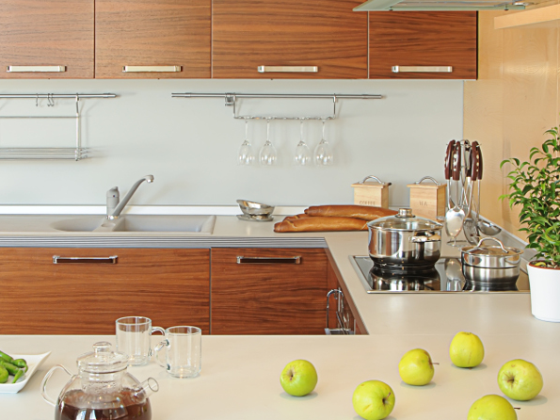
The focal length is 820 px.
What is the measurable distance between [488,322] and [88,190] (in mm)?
2435

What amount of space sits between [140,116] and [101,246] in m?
0.85

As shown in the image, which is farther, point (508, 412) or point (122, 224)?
point (122, 224)

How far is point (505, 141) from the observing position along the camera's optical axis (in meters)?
3.33

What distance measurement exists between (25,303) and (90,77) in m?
1.00

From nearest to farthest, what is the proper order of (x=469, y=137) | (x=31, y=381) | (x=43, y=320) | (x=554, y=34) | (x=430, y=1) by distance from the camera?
(x=31, y=381) → (x=430, y=1) → (x=554, y=34) → (x=43, y=320) → (x=469, y=137)

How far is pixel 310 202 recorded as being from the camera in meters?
4.05

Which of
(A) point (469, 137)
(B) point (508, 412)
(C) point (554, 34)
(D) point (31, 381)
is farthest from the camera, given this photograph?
(A) point (469, 137)

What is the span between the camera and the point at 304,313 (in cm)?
341

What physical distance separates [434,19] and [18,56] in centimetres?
182

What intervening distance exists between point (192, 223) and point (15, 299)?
0.92 m

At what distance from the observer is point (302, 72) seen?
3580mm

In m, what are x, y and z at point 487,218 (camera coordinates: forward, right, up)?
(3.66, 0.91, -0.03)

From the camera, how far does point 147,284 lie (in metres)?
3.36

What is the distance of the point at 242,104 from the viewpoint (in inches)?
156

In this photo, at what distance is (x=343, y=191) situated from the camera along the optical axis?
4054 millimetres

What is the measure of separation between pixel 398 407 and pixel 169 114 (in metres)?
2.74

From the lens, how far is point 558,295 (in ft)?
6.69

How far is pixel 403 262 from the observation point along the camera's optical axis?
2.57 m

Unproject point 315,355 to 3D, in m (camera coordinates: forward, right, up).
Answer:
(1.73, 0.07, -0.30)

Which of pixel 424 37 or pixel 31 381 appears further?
pixel 424 37

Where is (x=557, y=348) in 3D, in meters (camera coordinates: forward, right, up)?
(1.83, 0.60, -0.30)

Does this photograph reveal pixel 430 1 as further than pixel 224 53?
No
